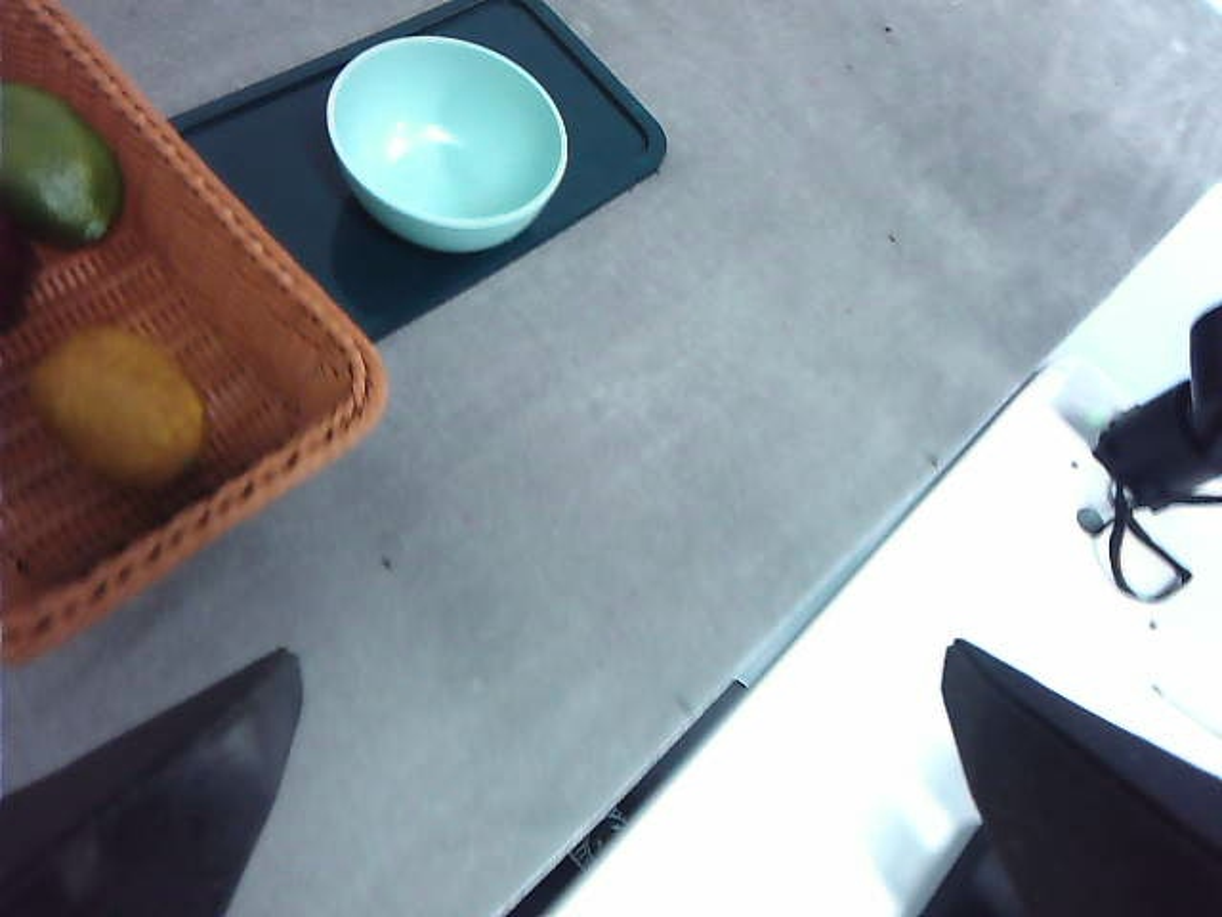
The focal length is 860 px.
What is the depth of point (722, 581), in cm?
45.3
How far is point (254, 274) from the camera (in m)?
0.39
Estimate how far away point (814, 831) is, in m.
0.41
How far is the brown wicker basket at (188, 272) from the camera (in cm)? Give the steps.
Actual size ≈ 15.9 cm
Endpoints: (18, 330), (356, 330)
Apparent size = 356 − 18 = 338 px
Depth = focal length × actual size / apparent size = 860 × 15.9 / 338 = 40.5 cm
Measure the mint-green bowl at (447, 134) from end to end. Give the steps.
Actual size ≈ 12.2 cm
Endpoints: (360, 54), (529, 223)
Apparent size = √((529 − 360)² + (223 − 54)²) = 239 px
